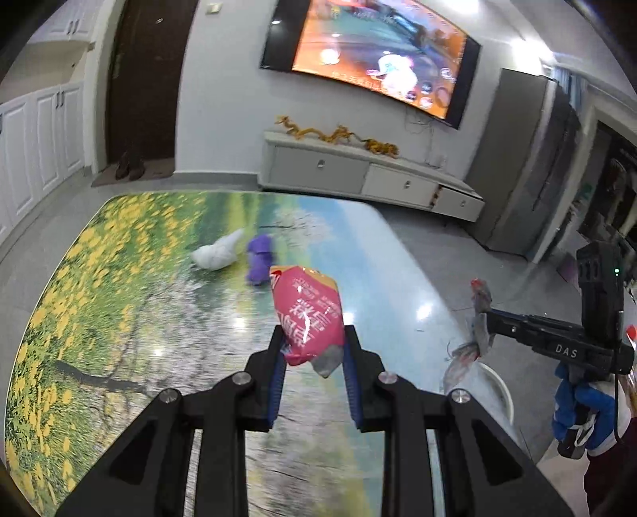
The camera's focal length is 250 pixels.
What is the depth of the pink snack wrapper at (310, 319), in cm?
11.1
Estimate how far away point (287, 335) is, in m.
0.104
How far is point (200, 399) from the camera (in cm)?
6.7
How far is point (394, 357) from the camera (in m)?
0.242
